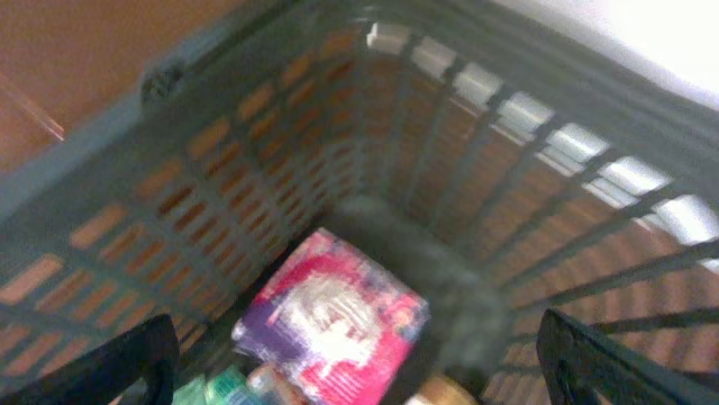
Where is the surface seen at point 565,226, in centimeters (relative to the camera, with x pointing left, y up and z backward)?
(-14.9, -1.7, -26.4)

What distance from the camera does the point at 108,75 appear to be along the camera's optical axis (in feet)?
1.076

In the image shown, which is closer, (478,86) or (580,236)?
(478,86)

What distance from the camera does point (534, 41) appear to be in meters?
0.199

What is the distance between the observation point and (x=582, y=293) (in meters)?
0.274

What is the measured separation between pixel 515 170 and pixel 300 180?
0.173 metres

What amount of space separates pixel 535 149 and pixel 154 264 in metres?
0.257

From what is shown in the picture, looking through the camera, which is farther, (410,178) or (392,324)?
(410,178)

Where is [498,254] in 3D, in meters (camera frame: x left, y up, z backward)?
(-0.129, -0.048, -0.344)

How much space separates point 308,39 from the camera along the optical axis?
0.225 metres

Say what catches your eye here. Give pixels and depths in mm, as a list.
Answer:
- dark grey slatted plastic basket (472,124): 256 mm
- pink-and-purple glossy packet (337,321): 309 mm

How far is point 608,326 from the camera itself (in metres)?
0.237

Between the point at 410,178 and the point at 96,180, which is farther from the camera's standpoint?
the point at 410,178

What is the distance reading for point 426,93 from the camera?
26.3cm

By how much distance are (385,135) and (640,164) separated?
18.7cm

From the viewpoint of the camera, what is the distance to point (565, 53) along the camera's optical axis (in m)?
0.195

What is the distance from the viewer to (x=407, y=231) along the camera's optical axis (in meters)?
0.404

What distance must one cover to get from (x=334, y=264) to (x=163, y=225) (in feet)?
0.517
